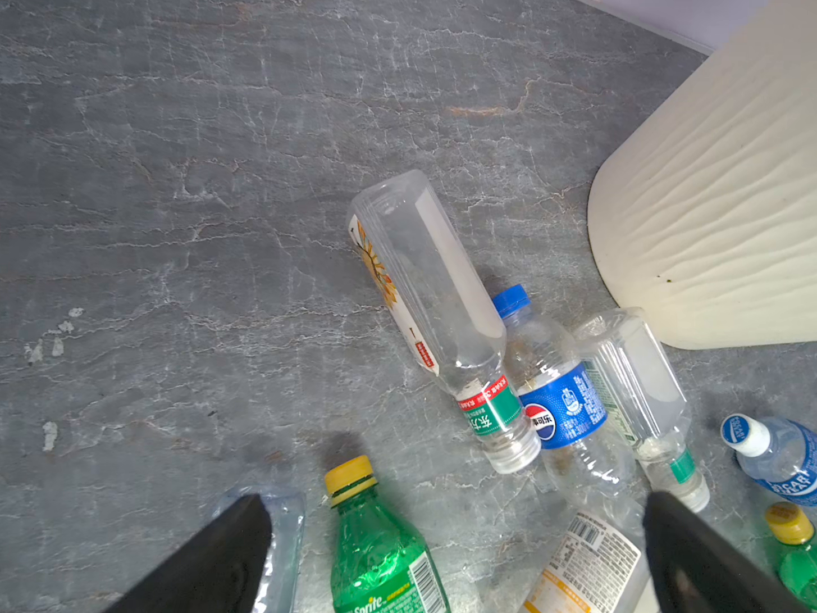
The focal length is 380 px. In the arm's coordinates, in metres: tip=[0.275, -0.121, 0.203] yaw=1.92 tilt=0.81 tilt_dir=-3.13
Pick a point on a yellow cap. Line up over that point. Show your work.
Yellow cap: pixel (353, 475)
Where the gripper would land: (359, 461)
Error right in the picture ~ -0.004 m
Error up in the picture ~ -0.007 m
Picture right, in the arm's axes = (cos(yaw), sin(yaw)) = (cos(1.92), sin(1.92)) = (-0.342, 0.940)
Picture up, in the arm's axes = (-sin(yaw), cos(yaw)) = (-0.940, -0.342)
Move = error right * picture right + error up * picture up = -0.004 * (-0.342, 0.940) + (-0.007) * (-0.940, -0.342) = (0.008, -0.001) m
New position = tip + move = (0.275, -0.121) + (0.008, -0.001) = (0.283, -0.122) m
Length of the move = sqrt(0.008**2 + (-0.001)**2) = 0.008 m
Already lined up (within 0.02 m)? 0.008 < 0.02, so yes
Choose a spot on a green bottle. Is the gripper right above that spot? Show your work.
Green bottle: pixel (391, 604)
Where the gripper would land: (359, 461)
Error right in the picture ~ 0.017 m
Error up in the picture ~ -0.066 m
Picture right, in the arm's axes = (cos(yaw), sin(yaw)) = (cos(1.92), sin(1.92)) = (-0.342, 0.940)
Picture up, in the arm's axes = (-sin(yaw), cos(yaw)) = (-0.940, -0.342)
Move = error right * picture right + error up * picture up = 0.017 * (-0.342, 0.940) + (-0.066) * (-0.940, -0.342) = (0.056, 0.039) m
New position = tip + move = (0.275, -0.121) + (0.056, 0.039) = (0.331, -0.082) m
Length of the move = sqrt(0.056**2 + 0.039**2) = 0.068 m
Lined up (within 0.02 m)? 0.068 >= 0.02, so no
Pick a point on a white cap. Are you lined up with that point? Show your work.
White cap: pixel (746, 435)
Where the gripper would land: (359, 461)
Error right in the picture ~ 0.334 m
Error up in the picture ~ 0.009 m
Picture right, in the arm's axes = (cos(yaw), sin(yaw)) = (cos(1.92), sin(1.92)) = (-0.342, 0.940)
Picture up, in the arm's axes = (-sin(yaw), cos(yaw)) = (-0.940, -0.342)
Move = error right * picture right + error up * picture up = 0.334 * (-0.342, 0.940) + 0.009 * (-0.940, -0.342) = (-0.123, 0.311) m
New position = tip + move = (0.275, -0.121) + (-0.123, 0.311) = (0.152, 0.190) m
Length of the move = sqrt((-0.123)**2 + 0.311**2) = 0.334 m
Lined up (within 0.02 m)? 0.334 >= 0.02, so no
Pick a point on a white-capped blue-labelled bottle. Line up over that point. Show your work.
White-capped blue-labelled bottle: pixel (791, 461)
Where the gripper would land: (359, 461)
Error right in the picture ~ 0.364 m
Error up in the picture ~ -0.010 m
Picture right, in the arm's axes = (cos(yaw), sin(yaw)) = (cos(1.92), sin(1.92)) = (-0.342, 0.940)
Picture up, in the arm's axes = (-sin(yaw), cos(yaw)) = (-0.940, -0.342)
Move = error right * picture right + error up * picture up = 0.364 * (-0.342, 0.940) + (-0.010) * (-0.940, -0.342) = (-0.115, 0.346) m
New position = tip + move = (0.275, -0.121) + (-0.115, 0.346) = (0.160, 0.225) m
Length of the move = sqrt((-0.115)**2 + 0.346**2) = 0.365 m
Already lined up (within 0.02 m)? 0.365 >= 0.02, so no
